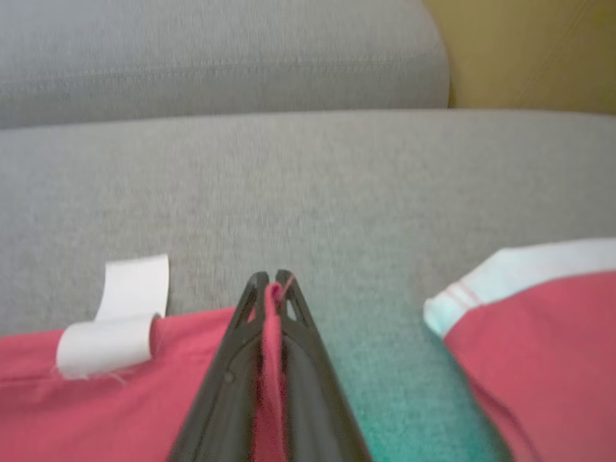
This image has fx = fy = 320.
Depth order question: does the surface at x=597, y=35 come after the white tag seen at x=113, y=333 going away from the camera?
yes

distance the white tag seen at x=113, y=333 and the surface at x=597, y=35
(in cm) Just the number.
41.1

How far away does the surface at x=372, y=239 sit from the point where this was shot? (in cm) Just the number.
14.4

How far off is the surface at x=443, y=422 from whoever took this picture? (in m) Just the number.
0.102

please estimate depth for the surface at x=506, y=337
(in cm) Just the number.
9.6

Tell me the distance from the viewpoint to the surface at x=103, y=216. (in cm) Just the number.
13.8

